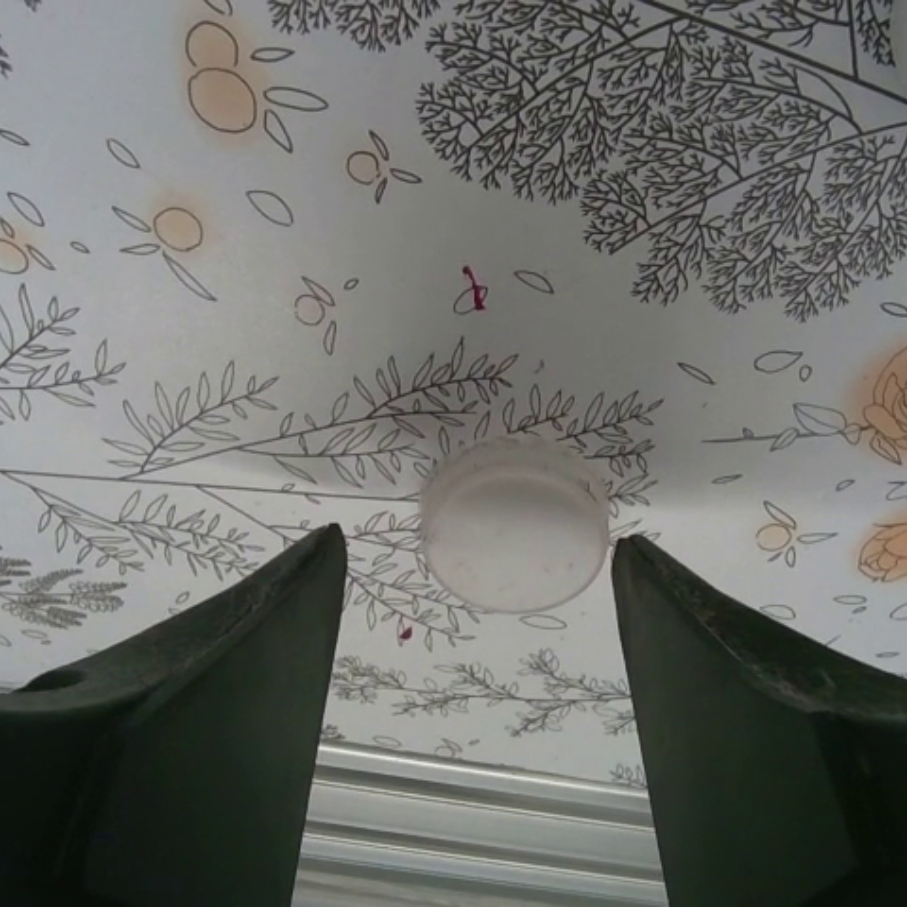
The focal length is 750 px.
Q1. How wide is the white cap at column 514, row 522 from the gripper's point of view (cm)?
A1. 4.0 centimeters

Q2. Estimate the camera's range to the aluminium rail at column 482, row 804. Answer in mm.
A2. 225 millimeters

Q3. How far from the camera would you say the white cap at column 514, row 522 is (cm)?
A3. 15.0 centimeters

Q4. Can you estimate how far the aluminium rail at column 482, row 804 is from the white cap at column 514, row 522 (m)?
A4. 0.120 meters

